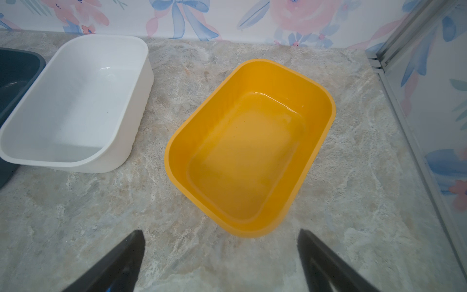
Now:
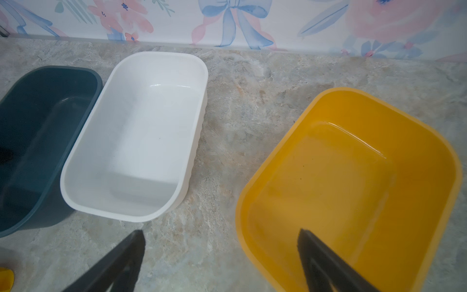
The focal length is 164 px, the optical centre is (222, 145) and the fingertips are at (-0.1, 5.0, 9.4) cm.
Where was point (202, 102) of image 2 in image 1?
[143, 71]
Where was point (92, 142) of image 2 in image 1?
[35, 111]
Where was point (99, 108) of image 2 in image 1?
[42, 81]
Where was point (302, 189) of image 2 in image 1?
[234, 143]
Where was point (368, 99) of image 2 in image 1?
[278, 67]
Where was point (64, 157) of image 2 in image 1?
[2, 119]
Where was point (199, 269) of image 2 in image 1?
[142, 216]
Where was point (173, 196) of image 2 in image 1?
[105, 146]
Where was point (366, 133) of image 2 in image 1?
[283, 97]
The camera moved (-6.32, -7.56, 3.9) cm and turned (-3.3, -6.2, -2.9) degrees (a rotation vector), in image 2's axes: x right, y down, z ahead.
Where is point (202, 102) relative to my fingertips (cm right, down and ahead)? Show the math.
In image 1: (143, 71)
Lens distortion: small, but non-square pixels can throw off triangulation
Estimated depth: about 23.1 cm
Right of the camera: about -2.8 cm
Down from the camera: about -5.8 cm
From the fingertips = (right, down, depth) - fingertips = (-2.8, -5.8, 23.1) - (-0.1, 5.0, 9.4) = (-2.7, -10.8, 13.7) cm
Between the fingers? no
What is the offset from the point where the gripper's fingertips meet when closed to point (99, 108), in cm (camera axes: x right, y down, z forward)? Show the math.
In image 1: (42, 81)
Lens distortion: small
Without the rotation = (42, 81) rotated by (3.3, 6.2, 2.9) degrees = (77, 69)
Shift in y = 69 - 108 = -39 px
Pixels from centre = 69 - 145 = -76 px
Depth = (focal length * move down - pixels from centre * move ahead) / shift = (164 * (-7.56) - (-76) * 3.9) / (-39) = (-1239.84 - (-296.4)) / (-39) = -943.44 / (-39) = 24.2 cm
Right of the camera: about -18.1 cm
Down from the camera: about -5.2 cm
From the fingertips = (right, down, depth) - fingertips = (-18.1, -5.2, 24.2) - (-0.1, 5.0, 9.4) = (-18.0, -10.2, 14.8) cm
Between the fingers? no
